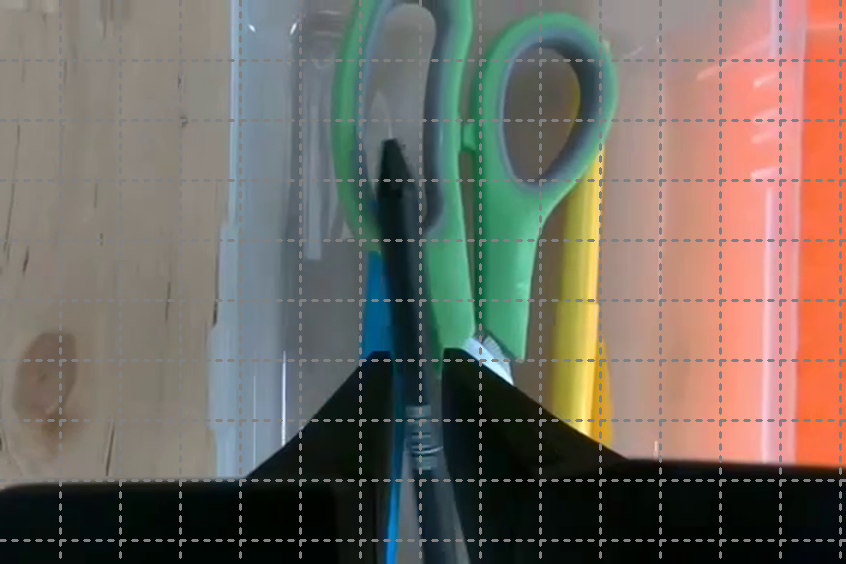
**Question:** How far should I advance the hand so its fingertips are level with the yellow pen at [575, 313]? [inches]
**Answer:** 1.2

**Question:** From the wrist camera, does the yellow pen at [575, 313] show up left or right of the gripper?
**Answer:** right

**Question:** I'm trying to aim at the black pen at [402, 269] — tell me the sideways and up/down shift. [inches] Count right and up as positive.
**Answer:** [-0.1, 0.7]

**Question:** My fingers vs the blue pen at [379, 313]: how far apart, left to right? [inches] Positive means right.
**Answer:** -0.3

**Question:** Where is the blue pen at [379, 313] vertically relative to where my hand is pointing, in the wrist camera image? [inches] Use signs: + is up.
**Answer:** 0.2

